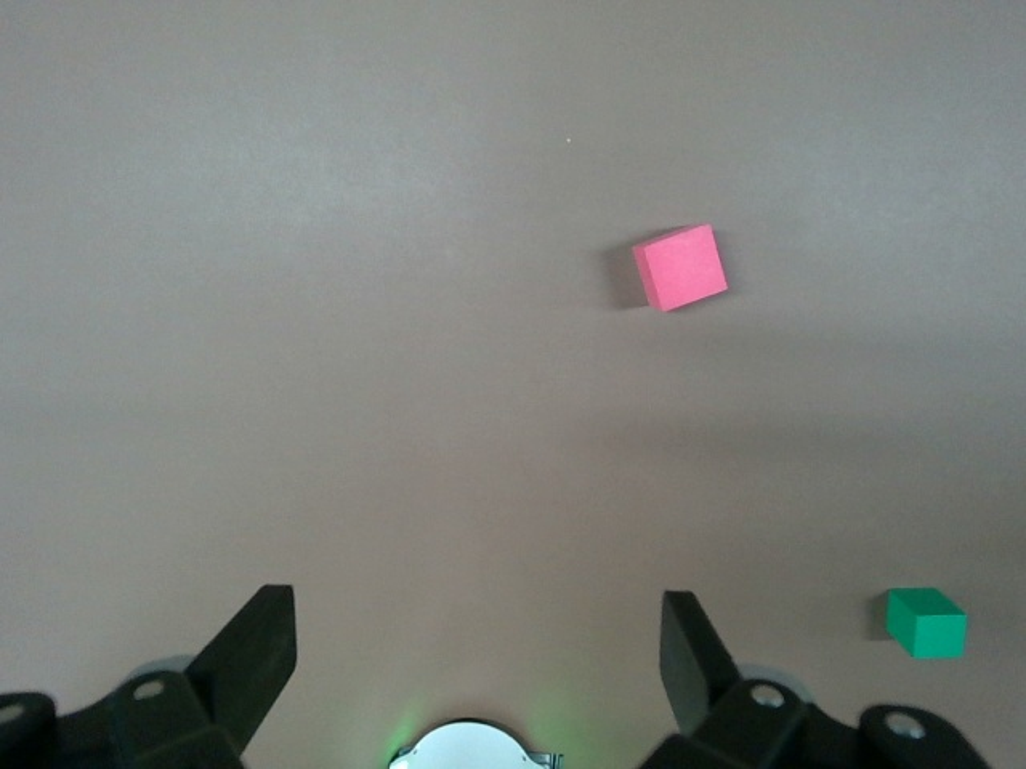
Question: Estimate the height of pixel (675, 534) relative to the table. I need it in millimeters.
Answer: 0 mm

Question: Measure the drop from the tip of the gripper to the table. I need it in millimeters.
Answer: 461 mm

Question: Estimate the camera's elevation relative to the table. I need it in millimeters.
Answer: 607 mm

